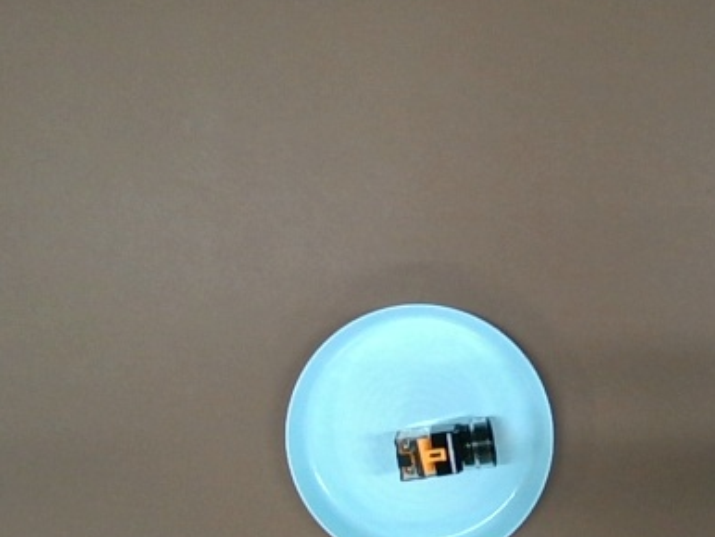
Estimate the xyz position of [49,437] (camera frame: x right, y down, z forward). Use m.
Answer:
(-0.225, 0.125, 0.547)

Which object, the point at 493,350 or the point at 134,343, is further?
the point at 134,343

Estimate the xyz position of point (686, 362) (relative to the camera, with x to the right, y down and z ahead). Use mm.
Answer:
(230, 65, 476)

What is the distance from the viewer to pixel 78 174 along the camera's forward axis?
0.549 metres

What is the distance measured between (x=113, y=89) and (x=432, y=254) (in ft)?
0.840

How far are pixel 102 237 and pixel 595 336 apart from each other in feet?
1.179

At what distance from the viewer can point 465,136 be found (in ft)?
1.659

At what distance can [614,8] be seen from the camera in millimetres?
492

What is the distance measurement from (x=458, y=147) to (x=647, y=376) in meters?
0.209

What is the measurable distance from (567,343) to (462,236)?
10.6cm

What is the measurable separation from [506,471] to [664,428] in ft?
0.379

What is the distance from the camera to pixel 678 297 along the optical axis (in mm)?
479

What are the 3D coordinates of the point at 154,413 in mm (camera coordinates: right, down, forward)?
(-146, 106, 535)

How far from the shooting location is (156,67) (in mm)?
542

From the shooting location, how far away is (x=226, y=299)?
0.529 m

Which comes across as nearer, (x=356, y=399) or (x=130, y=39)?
(x=356, y=399)

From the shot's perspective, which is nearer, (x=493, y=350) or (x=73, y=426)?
(x=493, y=350)

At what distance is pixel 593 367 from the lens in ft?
1.597

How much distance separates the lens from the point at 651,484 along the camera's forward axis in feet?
1.567

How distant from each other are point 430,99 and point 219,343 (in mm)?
229

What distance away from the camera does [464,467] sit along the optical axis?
46.3 cm
